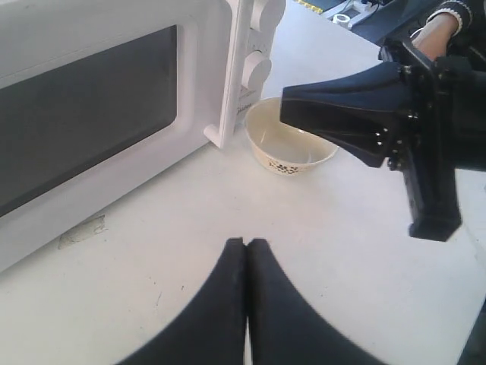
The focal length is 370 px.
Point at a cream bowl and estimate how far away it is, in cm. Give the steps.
Position in the image: (292, 145)
Edges: (248, 112), (312, 167)
Apparent size = sqrt((312 - 248)**2 + (167 - 112)**2) = 84 px
Real size ~ 11.2 cm
Distance from the camera = focal length * real size / apparent size = 370 * 11.2 / 84 = 49.3 cm
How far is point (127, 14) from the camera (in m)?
0.255
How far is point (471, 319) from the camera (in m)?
0.394
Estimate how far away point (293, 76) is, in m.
0.672
